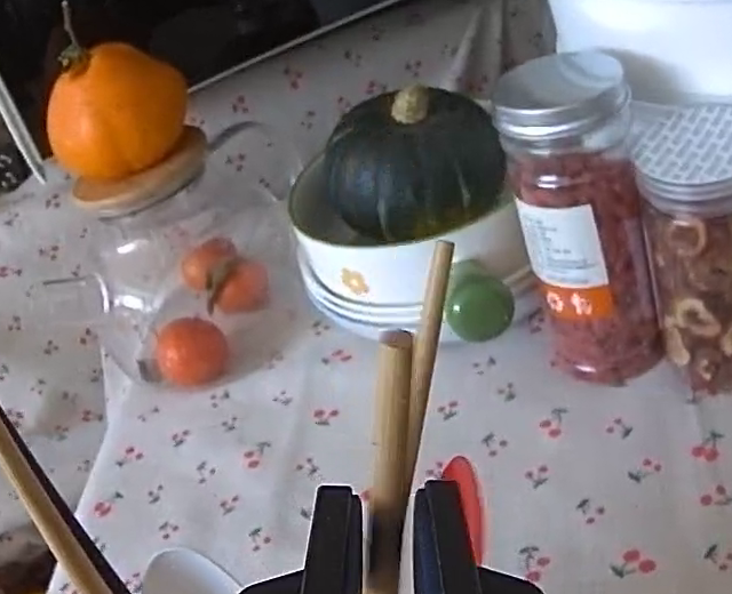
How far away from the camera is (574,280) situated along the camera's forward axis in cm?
36.7

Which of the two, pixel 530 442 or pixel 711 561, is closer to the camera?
pixel 711 561

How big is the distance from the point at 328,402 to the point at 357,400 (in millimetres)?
17

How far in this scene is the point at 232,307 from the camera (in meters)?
0.531

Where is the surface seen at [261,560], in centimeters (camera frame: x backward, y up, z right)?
(-37.6, -12.0, -4.8)

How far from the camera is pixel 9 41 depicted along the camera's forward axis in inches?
19.65

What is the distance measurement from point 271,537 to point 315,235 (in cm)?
16.2

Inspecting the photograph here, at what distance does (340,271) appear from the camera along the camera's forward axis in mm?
437

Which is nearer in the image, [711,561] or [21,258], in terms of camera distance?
[711,561]

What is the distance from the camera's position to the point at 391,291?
1.397 feet

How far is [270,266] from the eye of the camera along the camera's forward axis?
54.0 centimetres

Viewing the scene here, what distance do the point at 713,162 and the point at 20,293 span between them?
0.505 m

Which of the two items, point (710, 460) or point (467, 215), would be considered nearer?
point (710, 460)

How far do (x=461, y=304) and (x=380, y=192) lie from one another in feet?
0.296

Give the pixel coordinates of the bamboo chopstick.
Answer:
(387,482)

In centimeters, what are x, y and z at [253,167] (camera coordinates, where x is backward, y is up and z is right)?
(-51.2, 7.8, -6.8)

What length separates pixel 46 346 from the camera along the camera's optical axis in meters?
0.633

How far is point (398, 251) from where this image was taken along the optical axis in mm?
409
